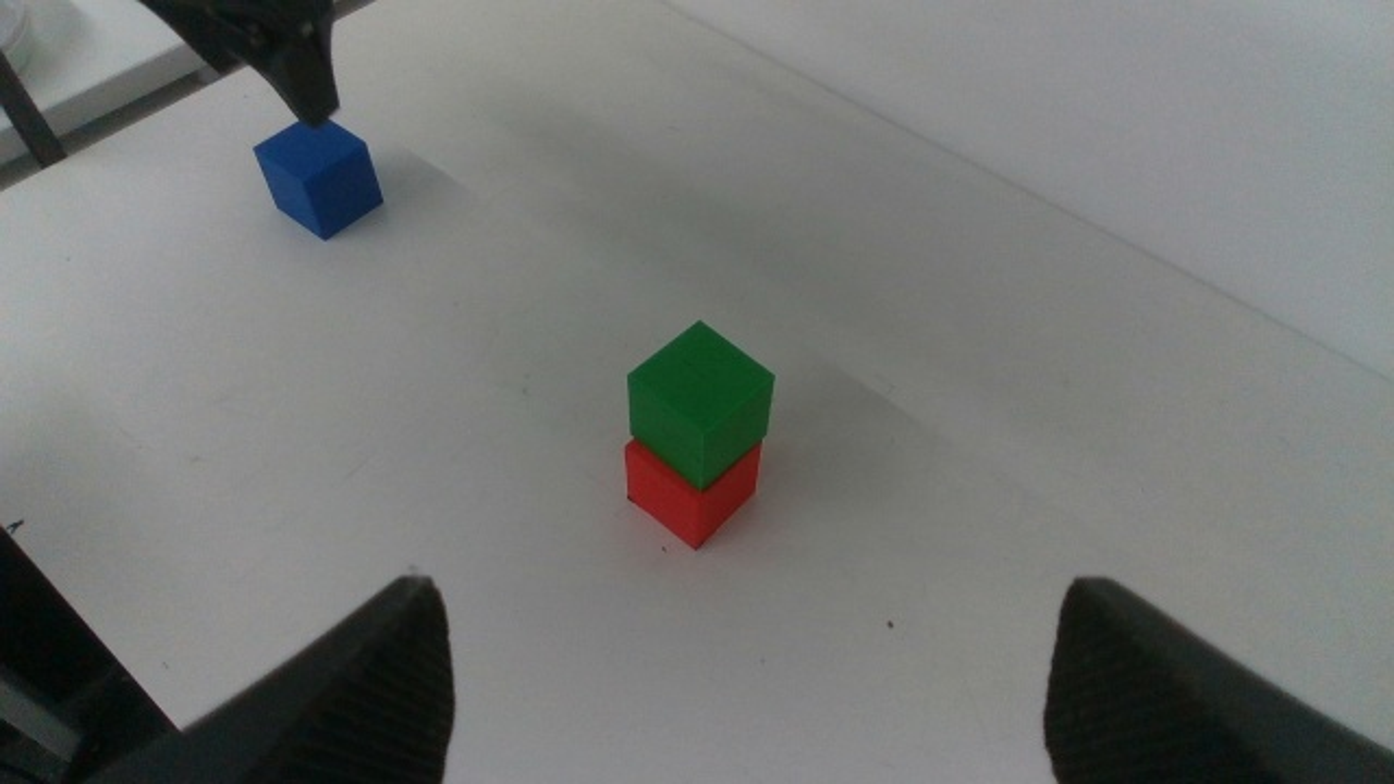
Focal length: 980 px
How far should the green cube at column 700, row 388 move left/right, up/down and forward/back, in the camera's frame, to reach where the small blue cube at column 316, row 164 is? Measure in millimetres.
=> 232 mm to the left, 139 mm up and 153 mm forward
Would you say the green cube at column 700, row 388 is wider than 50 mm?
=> yes
